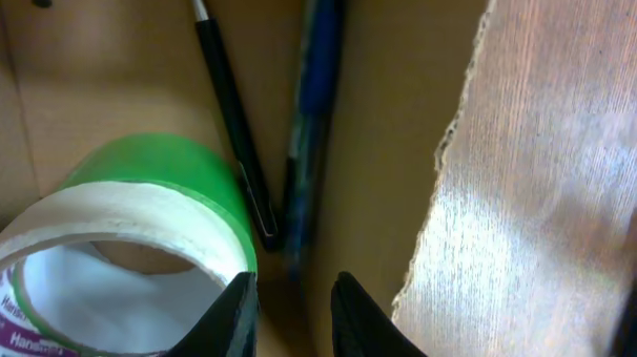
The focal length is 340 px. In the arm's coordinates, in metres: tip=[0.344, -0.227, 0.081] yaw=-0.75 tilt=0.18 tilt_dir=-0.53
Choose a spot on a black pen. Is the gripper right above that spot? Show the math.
Black pen: pixel (257, 194)
Where the gripper would land: (269, 164)
Error right in the picture ≈ -0.008 m
Error up in the picture ≈ -0.015 m
Picture right, in the arm's axes = (cos(yaw), sin(yaw)) = (cos(-0.75), sin(-0.75)) = (0.732, -0.682)
Picture up, in the arm's axes = (-sin(yaw), cos(yaw)) = (0.682, 0.732)
Move = error right × picture right + error up × picture up = -0.008 × (0.732, -0.682) + (-0.015) × (0.682, 0.732) = (-0.016, -0.006) m
Goal = tip + move = (0.344, -0.227) + (-0.016, -0.006) = (0.328, -0.233) m
Length of the move = √((-0.016)² + (-0.006)²) = 0.017 m
Lined up (within 0.02 m)? 0.017 < 0.02, so yes
